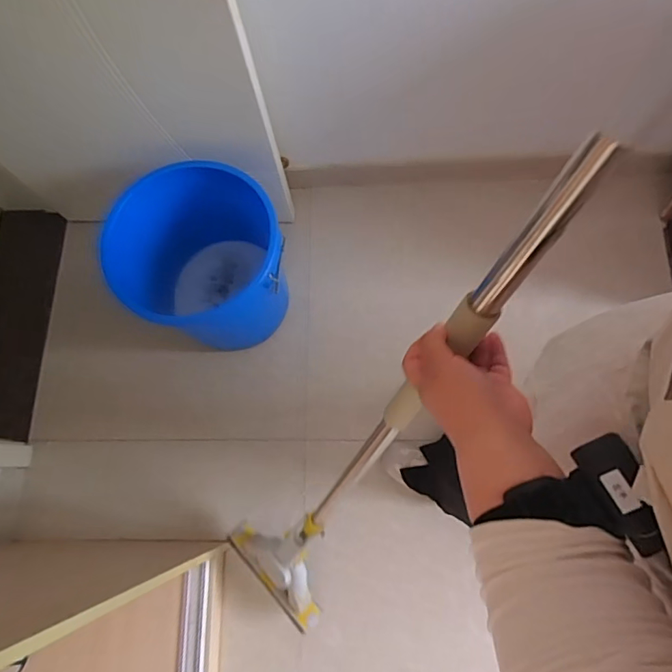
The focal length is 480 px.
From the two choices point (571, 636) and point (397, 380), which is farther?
point (397, 380)

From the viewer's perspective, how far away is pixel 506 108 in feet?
3.719

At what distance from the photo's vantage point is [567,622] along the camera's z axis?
0.252m

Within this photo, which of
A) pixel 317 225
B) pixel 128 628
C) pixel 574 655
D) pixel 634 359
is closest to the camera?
pixel 574 655

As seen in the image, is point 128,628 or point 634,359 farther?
point 128,628

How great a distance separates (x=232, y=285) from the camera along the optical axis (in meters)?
1.339

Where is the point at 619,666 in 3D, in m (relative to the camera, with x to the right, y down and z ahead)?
(0.138, 0.161, 0.232)

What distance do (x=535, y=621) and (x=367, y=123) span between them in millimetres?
1158

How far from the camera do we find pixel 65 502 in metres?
1.253

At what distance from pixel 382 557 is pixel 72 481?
843mm

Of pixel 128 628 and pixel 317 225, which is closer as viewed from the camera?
pixel 128 628

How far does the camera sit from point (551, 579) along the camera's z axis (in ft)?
0.879

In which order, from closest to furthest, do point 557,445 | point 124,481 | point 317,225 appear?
point 557,445, point 124,481, point 317,225

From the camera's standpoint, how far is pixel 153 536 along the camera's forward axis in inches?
48.30

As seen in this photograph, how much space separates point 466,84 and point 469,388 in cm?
94.7

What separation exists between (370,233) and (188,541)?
1.022 meters

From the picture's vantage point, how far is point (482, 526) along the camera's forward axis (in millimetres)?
309

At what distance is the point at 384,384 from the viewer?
130.7 centimetres

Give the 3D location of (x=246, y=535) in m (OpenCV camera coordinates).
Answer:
(-0.204, 0.456, 1.089)

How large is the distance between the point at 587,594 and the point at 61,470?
4.482 ft

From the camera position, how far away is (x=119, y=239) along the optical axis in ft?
3.576

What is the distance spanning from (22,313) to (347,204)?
41.93 inches

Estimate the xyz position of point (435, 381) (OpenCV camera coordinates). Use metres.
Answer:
(0.079, 0.036, 0.379)
